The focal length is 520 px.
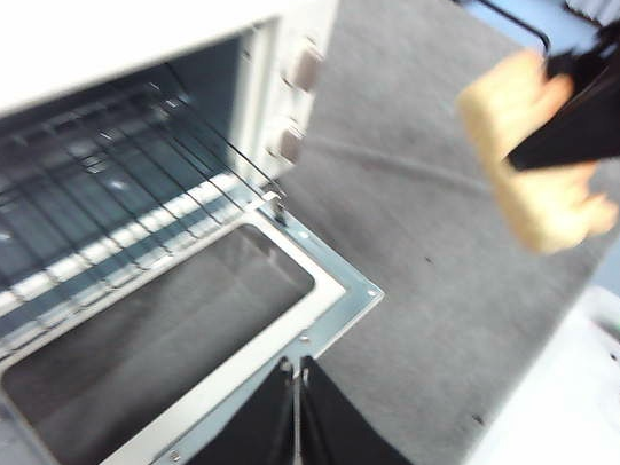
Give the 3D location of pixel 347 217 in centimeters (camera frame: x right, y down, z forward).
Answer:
(3.9, -1.6, 53.6)

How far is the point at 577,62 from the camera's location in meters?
0.246

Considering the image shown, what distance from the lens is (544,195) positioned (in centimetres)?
25.6

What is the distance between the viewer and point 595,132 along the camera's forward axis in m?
0.229

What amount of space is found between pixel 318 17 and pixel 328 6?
0.036 feet

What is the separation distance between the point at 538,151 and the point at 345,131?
1.302 ft

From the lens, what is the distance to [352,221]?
20.99 inches

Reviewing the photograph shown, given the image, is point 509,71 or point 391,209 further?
point 391,209

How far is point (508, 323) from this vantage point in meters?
0.493

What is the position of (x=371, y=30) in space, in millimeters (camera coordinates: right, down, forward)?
(93, -305, 800)

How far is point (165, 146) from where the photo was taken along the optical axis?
0.486 metres

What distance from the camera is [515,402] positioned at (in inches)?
17.30

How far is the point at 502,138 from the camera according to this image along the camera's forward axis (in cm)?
24.7

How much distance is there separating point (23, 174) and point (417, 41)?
60.5cm

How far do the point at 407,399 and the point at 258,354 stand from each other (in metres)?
0.133

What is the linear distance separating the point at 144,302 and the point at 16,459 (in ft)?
0.499

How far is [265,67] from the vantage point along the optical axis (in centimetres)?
38.1

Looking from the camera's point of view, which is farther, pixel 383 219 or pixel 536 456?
pixel 383 219

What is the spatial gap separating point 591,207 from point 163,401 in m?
0.300

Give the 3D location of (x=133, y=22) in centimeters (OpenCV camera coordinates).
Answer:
(-10.1, -12.0, 30.0)

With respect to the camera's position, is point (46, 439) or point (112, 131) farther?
point (112, 131)

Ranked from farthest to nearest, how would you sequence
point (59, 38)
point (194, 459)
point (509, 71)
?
point (59, 38) > point (509, 71) > point (194, 459)

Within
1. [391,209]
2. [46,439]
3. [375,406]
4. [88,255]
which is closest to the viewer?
[46,439]
